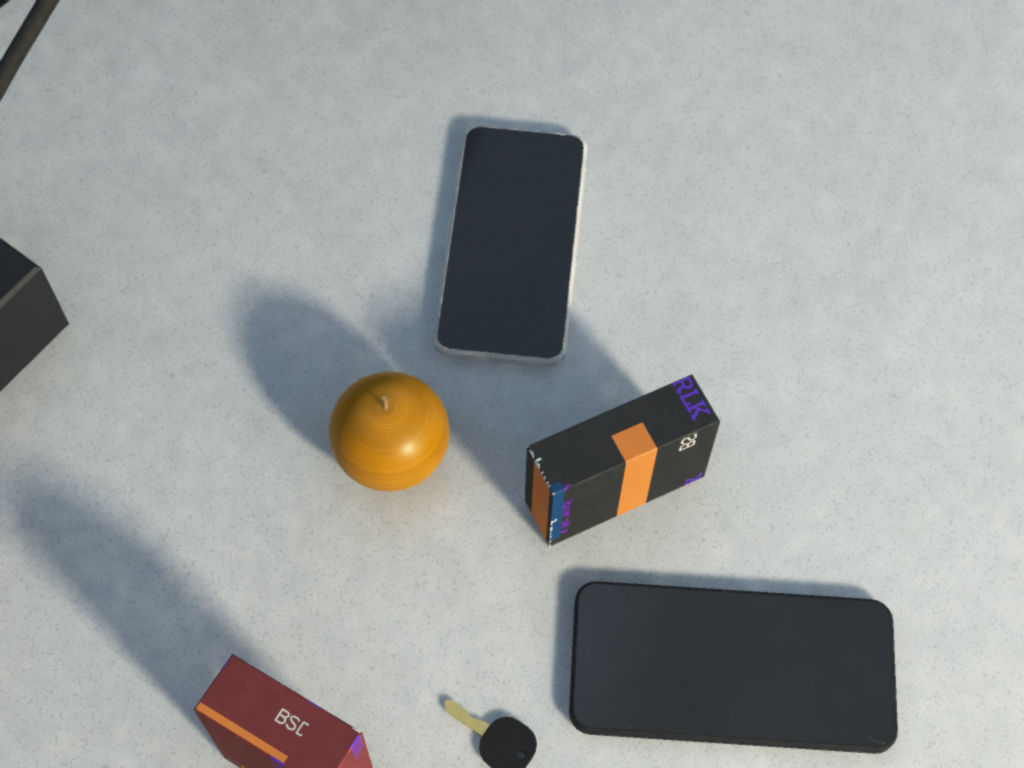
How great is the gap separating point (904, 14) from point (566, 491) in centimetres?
39.8

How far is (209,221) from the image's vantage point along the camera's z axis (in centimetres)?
89.1

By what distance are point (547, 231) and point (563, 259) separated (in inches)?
0.77

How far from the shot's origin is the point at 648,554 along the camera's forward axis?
0.807 m

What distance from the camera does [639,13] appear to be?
3.141ft

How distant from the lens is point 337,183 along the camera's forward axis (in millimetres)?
902

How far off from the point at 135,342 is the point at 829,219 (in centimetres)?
38.3

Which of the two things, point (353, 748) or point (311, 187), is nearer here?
point (353, 748)

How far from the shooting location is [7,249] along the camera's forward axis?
2.656ft

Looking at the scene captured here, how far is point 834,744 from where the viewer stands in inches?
29.80

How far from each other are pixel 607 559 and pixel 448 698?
0.345ft

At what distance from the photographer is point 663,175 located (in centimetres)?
90.7

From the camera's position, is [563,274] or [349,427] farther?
[563,274]

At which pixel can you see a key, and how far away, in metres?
[498, 738], 0.762 metres

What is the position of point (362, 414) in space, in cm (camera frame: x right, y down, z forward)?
(-7.2, 1.5, 78.0)

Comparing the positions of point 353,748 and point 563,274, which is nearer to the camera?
point 353,748

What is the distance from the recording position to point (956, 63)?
0.943 meters

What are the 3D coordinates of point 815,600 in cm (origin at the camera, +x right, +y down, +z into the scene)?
(14.8, 10.5, 78.8)
